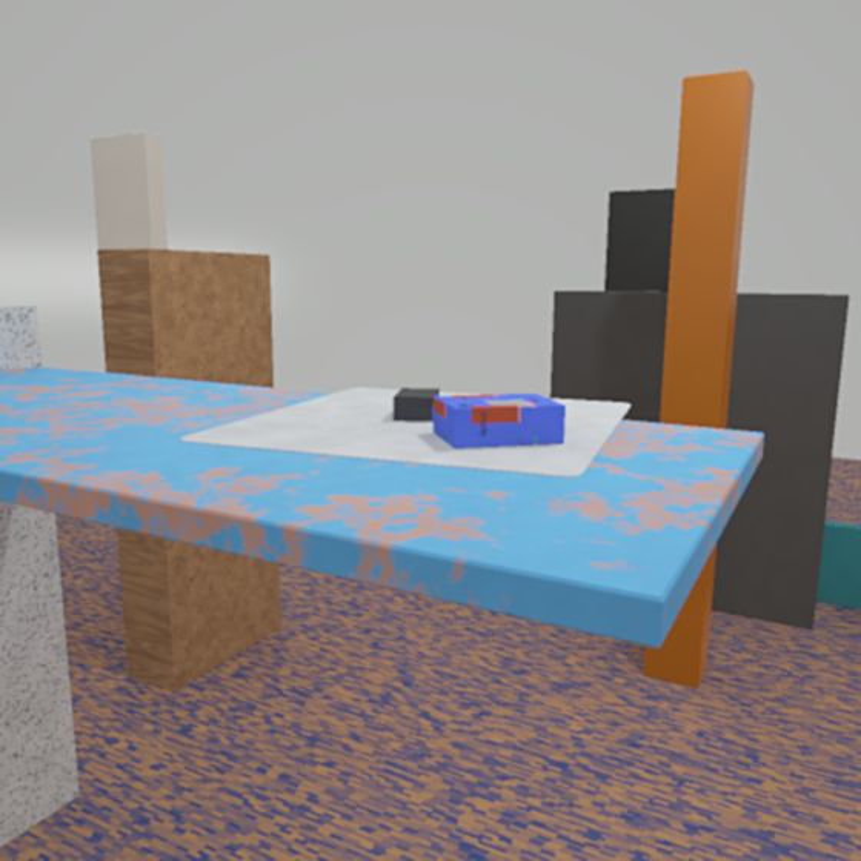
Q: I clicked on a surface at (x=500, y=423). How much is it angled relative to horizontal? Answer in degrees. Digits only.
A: 90
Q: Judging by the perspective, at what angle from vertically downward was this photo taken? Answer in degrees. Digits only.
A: 79
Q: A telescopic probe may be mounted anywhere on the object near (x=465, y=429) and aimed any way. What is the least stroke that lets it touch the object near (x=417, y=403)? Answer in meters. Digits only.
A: 0.059
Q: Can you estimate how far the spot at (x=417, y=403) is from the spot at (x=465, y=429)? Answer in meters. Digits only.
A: 0.147
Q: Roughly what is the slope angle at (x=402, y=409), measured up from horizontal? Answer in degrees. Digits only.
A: 90
